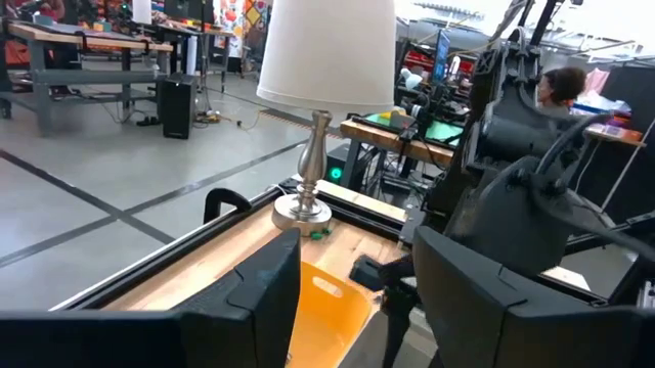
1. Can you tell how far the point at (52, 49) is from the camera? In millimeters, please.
2830 mm
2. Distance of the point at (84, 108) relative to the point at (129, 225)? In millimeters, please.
2524 mm
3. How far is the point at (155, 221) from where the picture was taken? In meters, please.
2.061 m
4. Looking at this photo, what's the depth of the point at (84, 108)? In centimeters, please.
365.1 cm
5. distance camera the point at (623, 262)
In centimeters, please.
289.7 cm
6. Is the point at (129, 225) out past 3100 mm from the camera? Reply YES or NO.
NO
